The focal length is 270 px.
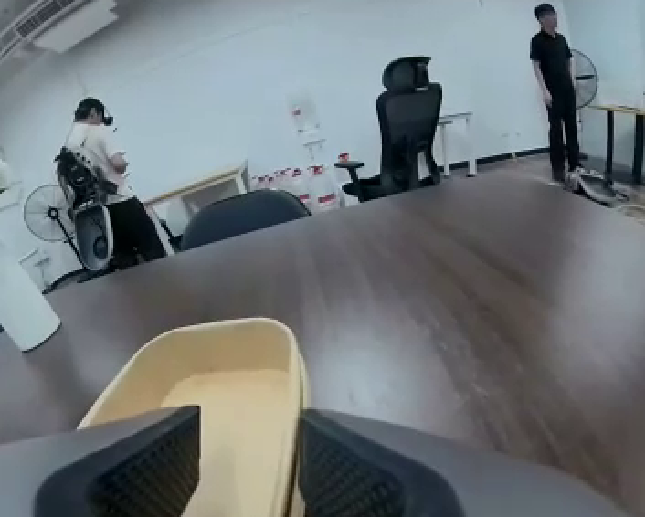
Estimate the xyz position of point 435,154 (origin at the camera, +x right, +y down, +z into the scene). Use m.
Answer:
(1.329, -1.179, 3.139)

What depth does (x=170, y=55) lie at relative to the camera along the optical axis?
2257 millimetres

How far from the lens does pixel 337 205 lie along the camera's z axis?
2.648 metres

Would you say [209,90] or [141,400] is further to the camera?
[209,90]

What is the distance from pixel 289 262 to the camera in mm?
379

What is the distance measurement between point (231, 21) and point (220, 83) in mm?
676

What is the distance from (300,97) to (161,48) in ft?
5.203

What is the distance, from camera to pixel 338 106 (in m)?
2.760

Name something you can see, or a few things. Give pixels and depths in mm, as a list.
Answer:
- small containers [205,382]: 139 mm

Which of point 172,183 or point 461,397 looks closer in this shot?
point 461,397

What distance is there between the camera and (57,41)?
5.069ft

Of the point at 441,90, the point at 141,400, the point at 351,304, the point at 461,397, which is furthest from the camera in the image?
the point at 441,90

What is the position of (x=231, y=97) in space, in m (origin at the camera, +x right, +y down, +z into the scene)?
(-0.868, -1.695, 2.552)

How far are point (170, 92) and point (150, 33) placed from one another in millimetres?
716

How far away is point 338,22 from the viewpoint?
2447mm

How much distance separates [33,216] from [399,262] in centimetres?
394.6

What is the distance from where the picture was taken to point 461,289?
260 millimetres

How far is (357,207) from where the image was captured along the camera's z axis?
0.517m
